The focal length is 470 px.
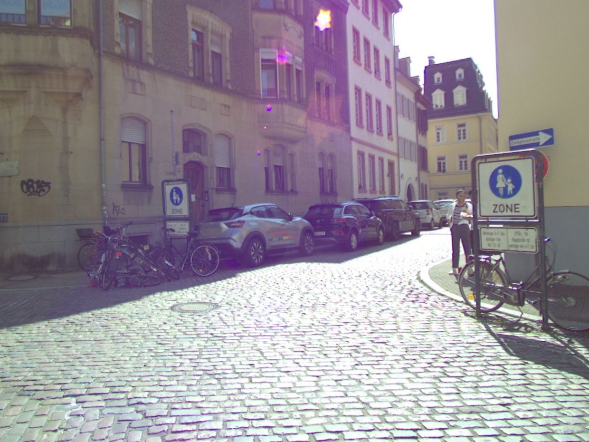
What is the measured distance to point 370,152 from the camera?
94.3 feet

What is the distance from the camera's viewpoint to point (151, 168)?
13.3 meters

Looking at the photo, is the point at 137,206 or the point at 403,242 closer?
the point at 137,206

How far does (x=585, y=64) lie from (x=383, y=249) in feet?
29.1

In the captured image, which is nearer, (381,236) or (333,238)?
(333,238)

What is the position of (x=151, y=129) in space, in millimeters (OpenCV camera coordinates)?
(-4125, -2578, 13254)

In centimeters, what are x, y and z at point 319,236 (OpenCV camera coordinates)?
(75, 46, 1483)

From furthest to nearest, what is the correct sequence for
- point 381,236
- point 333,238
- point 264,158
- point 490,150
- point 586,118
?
point 490,150 → point 264,158 → point 381,236 → point 333,238 → point 586,118

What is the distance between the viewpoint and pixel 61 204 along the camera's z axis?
1072cm

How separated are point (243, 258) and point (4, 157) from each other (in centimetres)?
617

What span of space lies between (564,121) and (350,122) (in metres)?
17.8

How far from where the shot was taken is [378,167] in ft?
98.1

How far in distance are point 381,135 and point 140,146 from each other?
2041 centimetres

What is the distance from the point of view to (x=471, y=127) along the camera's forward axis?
149 feet

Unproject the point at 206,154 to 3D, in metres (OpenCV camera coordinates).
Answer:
(-2.93, -2.16, 15.57)

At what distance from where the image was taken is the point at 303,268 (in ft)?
36.9

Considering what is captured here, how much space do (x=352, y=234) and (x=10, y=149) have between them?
32.1 feet

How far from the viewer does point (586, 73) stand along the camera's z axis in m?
8.32

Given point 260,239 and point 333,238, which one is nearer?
point 260,239

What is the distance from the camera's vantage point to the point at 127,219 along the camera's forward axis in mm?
12454

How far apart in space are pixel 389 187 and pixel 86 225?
24.7m

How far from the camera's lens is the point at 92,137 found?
11.5 metres

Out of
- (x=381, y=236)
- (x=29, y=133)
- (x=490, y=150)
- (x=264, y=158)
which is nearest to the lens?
(x=29, y=133)
